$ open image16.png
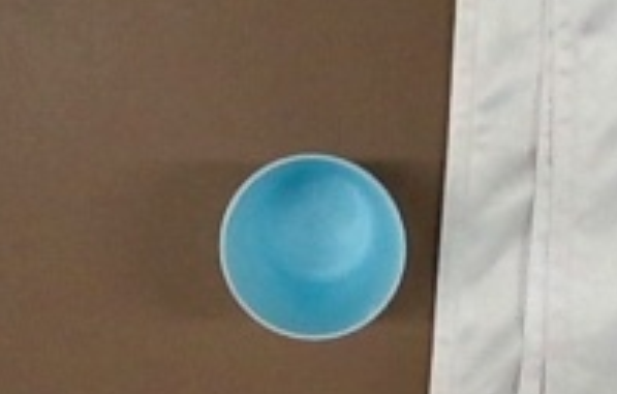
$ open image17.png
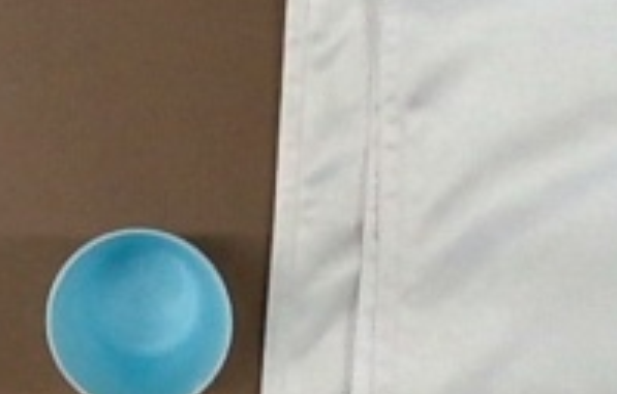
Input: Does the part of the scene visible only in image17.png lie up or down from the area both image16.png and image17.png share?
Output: Up.
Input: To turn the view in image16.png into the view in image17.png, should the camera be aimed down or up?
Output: Up.
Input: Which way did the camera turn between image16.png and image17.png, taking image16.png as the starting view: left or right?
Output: Right.
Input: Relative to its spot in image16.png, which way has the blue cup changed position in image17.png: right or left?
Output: Left.
